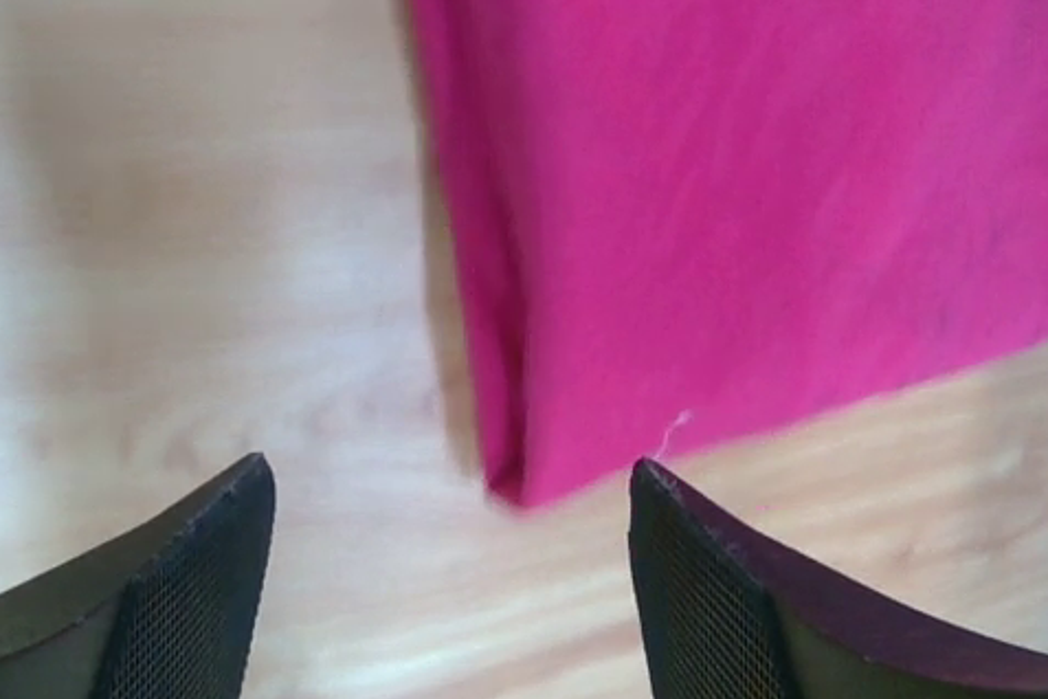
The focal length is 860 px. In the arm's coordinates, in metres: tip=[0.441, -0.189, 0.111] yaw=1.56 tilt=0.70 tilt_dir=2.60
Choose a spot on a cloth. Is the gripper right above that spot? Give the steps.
Cloth: at (750, 80)
Spot straight below the gripper: (305, 353)
Gap right in the image ~ 0.124 m
Gap up in the image ~ 0.074 m
Image right, in the arm's axes = (cos(yaw), sin(yaw)) = (cos(1.56), sin(1.56)) = (0.011, 1.000)
Image up, in the arm's axes = (-sin(yaw), cos(yaw)) = (-1.000, 0.011)
Move = gap right * image right + gap up * image up = 0.124 * (0.011, 1.000) + 0.074 * (-1.000, 0.011) = (-0.073, 0.125) m
Target = tip + move = (0.441, -0.189) + (-0.073, 0.125) = (0.368, -0.064) m
Distance to move = sqrt((-0.073)**2 + 0.125**2) = 0.145 m
Lined up (within 0.02 m)? 0.145 >= 0.02, so no
